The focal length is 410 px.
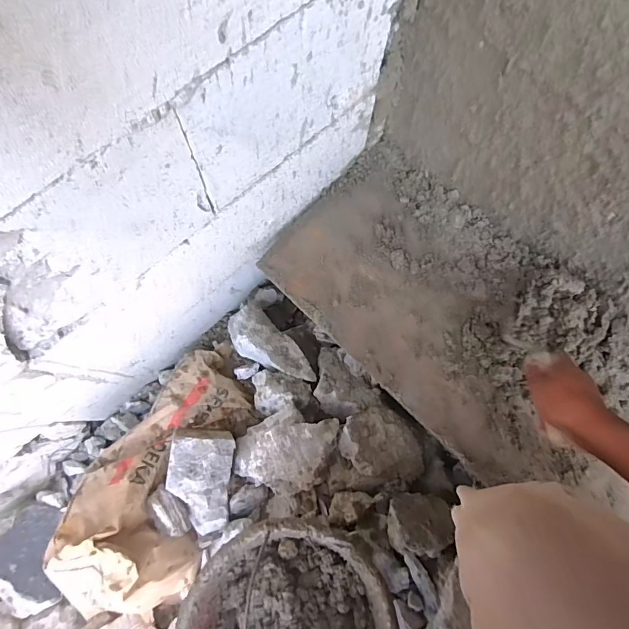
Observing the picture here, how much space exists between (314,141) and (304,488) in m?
0.536

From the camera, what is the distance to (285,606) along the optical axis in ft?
1.499

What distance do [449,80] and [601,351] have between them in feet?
1.470

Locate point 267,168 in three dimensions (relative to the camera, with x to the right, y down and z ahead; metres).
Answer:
(-0.063, -0.198, 0.551)

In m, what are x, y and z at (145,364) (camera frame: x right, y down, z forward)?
(-0.317, 0.094, 0.762)

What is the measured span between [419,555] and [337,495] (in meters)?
0.147

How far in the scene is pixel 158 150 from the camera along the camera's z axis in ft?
1.244

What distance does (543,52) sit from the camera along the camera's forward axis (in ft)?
1.429

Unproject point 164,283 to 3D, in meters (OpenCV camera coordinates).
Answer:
(-0.215, -0.044, 0.583)

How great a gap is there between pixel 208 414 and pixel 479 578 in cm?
53.1

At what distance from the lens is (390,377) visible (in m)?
0.647

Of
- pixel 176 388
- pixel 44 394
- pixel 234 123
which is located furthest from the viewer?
pixel 176 388

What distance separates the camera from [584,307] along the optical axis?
618mm

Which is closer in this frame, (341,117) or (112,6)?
(112,6)

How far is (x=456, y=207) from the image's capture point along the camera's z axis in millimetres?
703

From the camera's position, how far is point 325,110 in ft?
1.801

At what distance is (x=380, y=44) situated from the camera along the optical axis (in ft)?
1.717

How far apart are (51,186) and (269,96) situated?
0.239 meters

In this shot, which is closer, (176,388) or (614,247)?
(614,247)

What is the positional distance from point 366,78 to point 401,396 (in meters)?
0.467

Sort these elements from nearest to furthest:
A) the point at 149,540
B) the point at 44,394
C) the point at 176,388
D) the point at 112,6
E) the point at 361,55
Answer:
the point at 112,6
the point at 361,55
the point at 44,394
the point at 149,540
the point at 176,388

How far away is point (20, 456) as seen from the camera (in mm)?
679

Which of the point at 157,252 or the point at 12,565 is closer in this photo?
the point at 157,252
